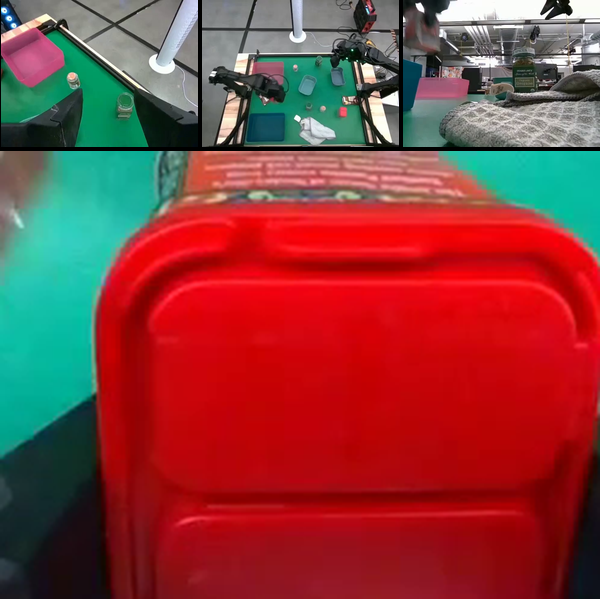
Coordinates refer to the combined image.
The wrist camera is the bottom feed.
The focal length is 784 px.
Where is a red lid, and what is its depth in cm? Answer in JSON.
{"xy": [355, 498], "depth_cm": 7.5}
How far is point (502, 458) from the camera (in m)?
0.07
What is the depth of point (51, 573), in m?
0.07
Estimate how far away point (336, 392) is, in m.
0.07
